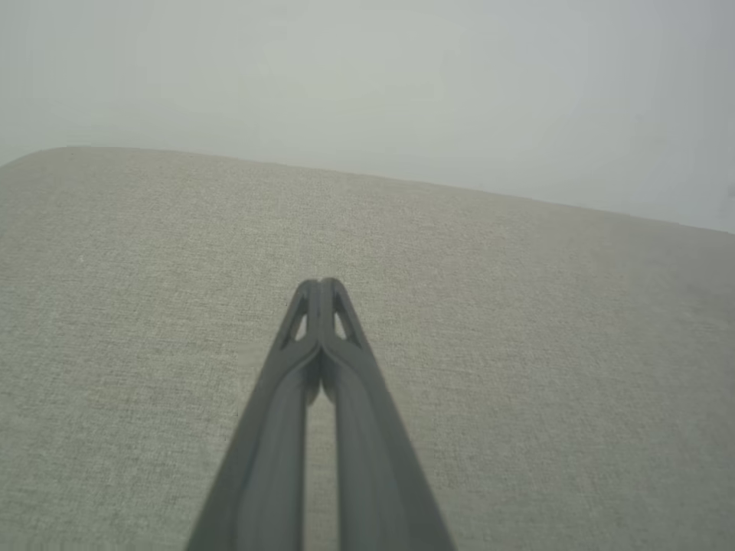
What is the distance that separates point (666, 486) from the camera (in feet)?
0.702

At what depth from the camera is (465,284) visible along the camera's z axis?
0.311m

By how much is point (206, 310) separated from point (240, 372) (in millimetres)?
54

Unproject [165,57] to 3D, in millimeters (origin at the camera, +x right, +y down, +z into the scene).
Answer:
(-312, -340, 539)

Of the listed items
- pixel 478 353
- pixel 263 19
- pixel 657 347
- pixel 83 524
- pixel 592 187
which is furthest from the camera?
pixel 592 187

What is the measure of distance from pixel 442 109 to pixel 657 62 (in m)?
0.328

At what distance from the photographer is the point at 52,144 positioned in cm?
61.2

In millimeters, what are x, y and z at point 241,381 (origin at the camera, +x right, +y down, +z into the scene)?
(-70, 59, 205)

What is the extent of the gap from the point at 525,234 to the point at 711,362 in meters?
0.179

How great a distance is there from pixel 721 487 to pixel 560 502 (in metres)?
0.106

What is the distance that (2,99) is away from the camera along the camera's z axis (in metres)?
0.562

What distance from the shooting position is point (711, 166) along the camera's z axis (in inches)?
26.91

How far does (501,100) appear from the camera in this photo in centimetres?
60.3

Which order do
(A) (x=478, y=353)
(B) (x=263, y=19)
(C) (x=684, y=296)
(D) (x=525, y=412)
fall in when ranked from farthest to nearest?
(B) (x=263, y=19) > (C) (x=684, y=296) > (A) (x=478, y=353) > (D) (x=525, y=412)

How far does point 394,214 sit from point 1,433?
33.9 centimetres

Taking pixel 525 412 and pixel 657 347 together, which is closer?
pixel 525 412

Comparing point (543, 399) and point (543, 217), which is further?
point (543, 217)

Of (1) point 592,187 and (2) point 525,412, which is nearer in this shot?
(2) point 525,412

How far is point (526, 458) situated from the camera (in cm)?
21.0

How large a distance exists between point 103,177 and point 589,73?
68.7 cm

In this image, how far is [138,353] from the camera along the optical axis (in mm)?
204

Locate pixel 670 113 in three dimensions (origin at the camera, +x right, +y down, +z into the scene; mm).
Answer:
(494, -264, 627)

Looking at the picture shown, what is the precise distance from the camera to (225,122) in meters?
0.601
